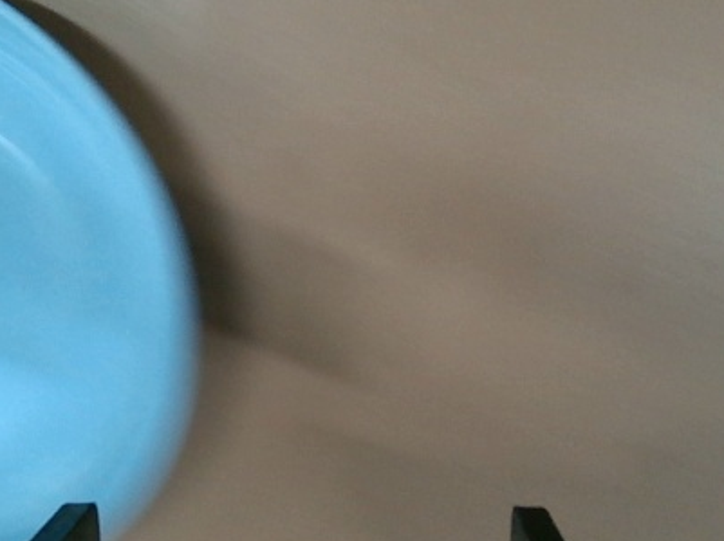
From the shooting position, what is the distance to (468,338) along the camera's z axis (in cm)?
21.9

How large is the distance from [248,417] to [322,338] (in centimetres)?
3.8

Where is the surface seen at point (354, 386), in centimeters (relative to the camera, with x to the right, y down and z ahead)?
(-0.2, 3.8, 22.5)

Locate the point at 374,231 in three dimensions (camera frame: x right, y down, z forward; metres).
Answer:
(0.004, -0.012, 0.213)

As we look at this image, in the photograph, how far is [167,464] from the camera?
236 mm

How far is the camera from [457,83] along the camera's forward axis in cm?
20.1

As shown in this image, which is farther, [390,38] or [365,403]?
[365,403]

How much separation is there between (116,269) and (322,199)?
66mm

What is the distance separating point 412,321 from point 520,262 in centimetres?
3.8

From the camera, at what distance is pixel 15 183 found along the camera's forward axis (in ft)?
0.691

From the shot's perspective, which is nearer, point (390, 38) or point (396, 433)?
point (390, 38)

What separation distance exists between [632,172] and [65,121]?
0.164 meters

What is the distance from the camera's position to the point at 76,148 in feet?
0.659

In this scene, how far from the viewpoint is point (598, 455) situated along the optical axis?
22.7 cm

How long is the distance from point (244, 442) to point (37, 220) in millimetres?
97

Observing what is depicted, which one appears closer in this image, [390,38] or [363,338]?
[390,38]

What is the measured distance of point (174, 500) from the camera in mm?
239

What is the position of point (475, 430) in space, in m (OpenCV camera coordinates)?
(0.037, 0.052, 0.227)

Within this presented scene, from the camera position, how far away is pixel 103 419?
221 mm

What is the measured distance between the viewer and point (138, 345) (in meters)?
0.212

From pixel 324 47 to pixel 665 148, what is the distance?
10.2 cm
